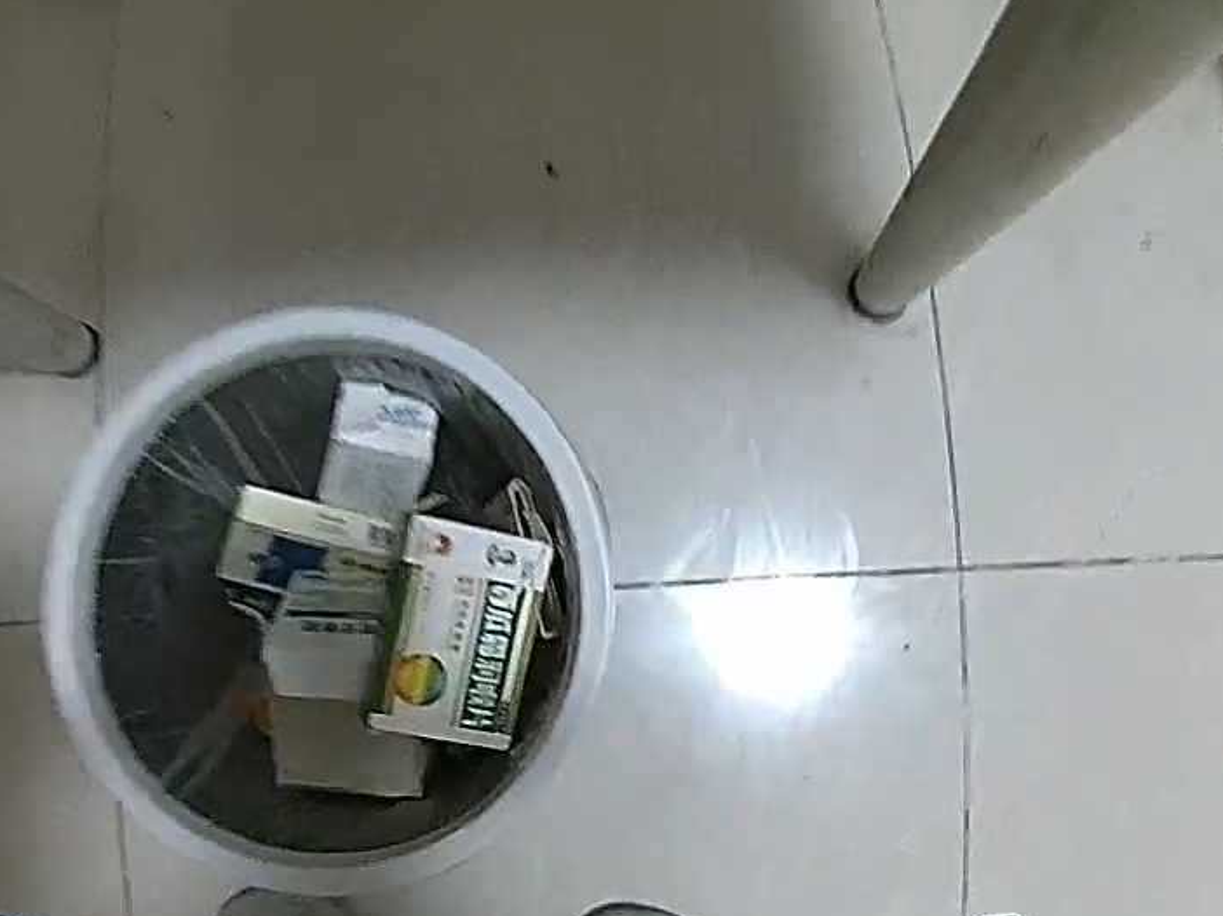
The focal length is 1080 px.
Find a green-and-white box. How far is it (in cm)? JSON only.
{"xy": [464, 636], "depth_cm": 46.3}
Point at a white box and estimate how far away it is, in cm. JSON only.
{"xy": [378, 446], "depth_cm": 48.3}
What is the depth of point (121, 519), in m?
0.475
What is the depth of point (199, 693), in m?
0.533
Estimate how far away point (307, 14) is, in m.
0.714
